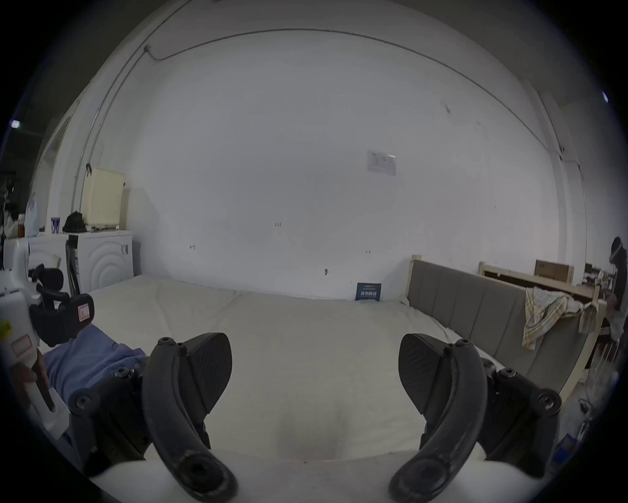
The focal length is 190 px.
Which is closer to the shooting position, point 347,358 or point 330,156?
point 347,358

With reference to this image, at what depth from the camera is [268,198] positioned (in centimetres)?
117.1

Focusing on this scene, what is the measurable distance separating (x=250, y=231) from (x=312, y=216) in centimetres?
42.5

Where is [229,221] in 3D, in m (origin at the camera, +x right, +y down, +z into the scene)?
(-0.578, -0.209, 1.175)

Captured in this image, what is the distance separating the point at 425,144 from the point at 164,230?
2.201 metres

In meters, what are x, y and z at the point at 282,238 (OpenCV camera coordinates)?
(-0.202, -0.086, 1.195)

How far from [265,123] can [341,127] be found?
559 mm

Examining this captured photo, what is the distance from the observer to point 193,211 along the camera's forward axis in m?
1.159

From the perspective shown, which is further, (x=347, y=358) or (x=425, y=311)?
(x=425, y=311)

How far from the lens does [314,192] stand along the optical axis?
1.177 meters

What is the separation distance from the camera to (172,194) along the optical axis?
1.140 m

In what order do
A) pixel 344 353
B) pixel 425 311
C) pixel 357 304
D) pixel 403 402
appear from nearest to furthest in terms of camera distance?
pixel 403 402, pixel 344 353, pixel 425 311, pixel 357 304

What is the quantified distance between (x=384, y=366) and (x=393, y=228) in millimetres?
946

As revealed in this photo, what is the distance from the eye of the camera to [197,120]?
3.557 ft

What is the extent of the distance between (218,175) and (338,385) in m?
1.386

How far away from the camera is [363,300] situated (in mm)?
1190

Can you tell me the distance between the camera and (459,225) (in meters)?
1.222

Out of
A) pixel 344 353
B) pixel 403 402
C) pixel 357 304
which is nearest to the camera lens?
pixel 403 402

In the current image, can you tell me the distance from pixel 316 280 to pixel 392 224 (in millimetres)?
656

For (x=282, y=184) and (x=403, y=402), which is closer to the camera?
(x=403, y=402)

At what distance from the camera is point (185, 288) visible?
99.4 centimetres

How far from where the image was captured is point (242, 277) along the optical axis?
1203mm

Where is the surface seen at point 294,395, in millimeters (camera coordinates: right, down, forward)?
(-49, 370, 384)
